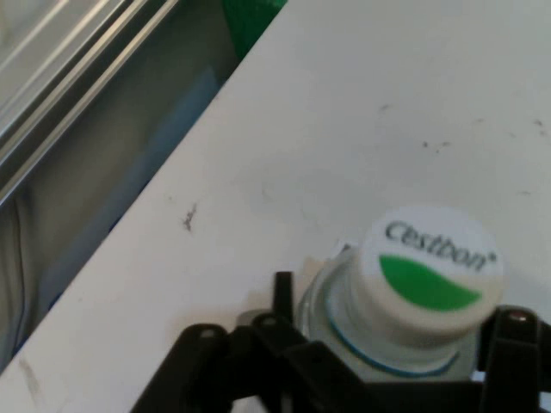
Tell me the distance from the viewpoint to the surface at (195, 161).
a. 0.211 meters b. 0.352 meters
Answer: b. 0.352 meters
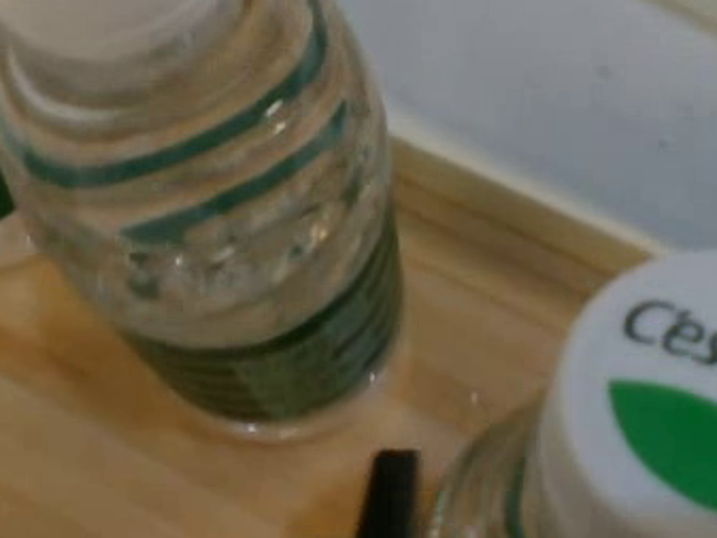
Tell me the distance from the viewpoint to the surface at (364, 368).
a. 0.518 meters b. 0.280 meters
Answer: b. 0.280 meters
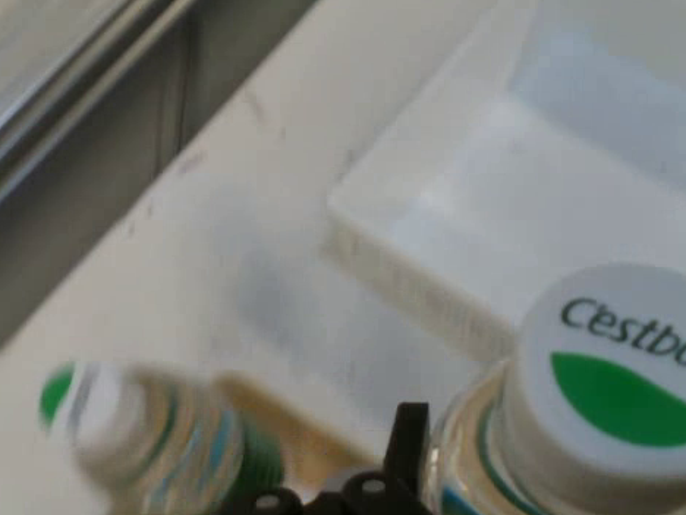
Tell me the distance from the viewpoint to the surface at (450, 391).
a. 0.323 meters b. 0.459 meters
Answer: b. 0.459 meters
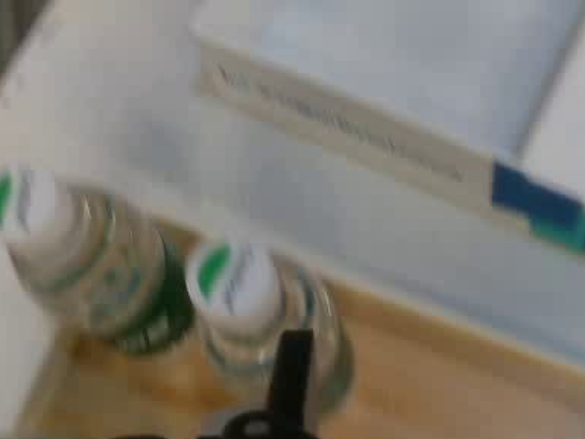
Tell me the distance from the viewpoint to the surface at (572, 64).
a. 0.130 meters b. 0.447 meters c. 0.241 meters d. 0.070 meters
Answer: b. 0.447 meters
